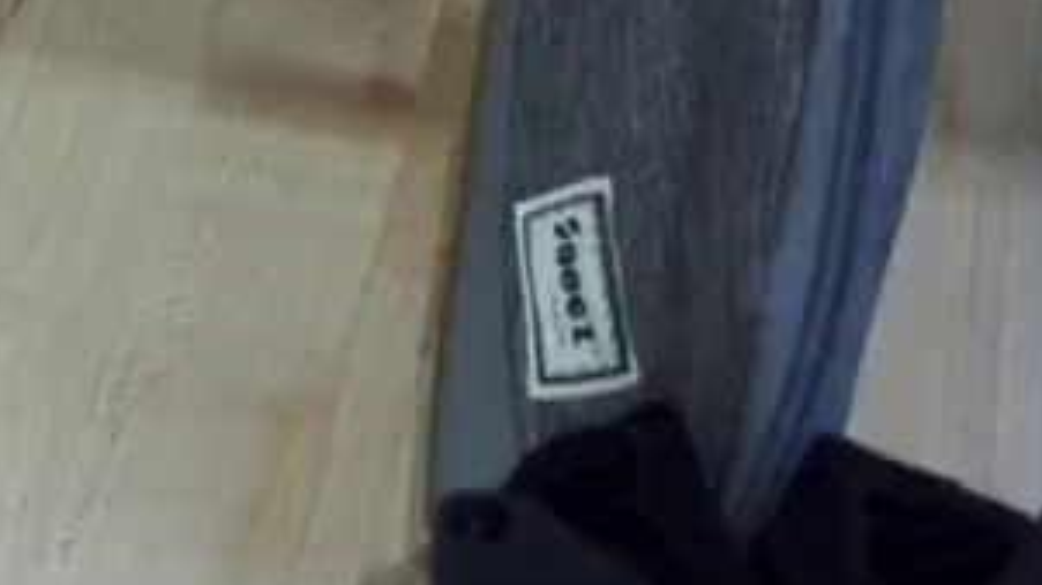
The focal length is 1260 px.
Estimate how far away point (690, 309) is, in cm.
19.6
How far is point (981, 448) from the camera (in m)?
0.264
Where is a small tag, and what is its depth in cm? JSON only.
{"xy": [579, 358], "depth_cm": 21.2}
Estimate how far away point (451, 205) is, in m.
0.272
